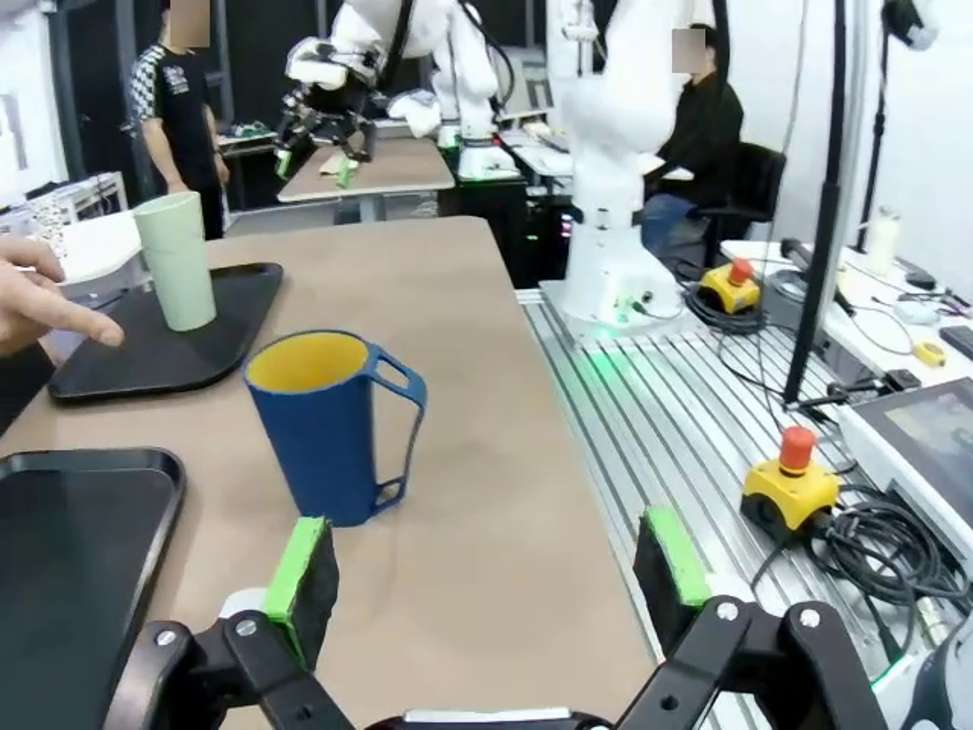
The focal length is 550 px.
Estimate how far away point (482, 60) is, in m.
1.681
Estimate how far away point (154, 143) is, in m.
1.805
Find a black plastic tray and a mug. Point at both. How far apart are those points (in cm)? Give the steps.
Black plastic tray: at (160, 361), depth ≈ 54.8 cm
Mug: at (315, 394), depth ≈ 28.8 cm
Offset in the image plane ≈ 27.5 cm
Depth offset = 54.8 - 28.8 = 26.0 cm
Distance = √(offset in the image plane² + depth offset²) = √(27.5² + 26.0²) = 37.8 cm
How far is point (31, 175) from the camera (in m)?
3.299
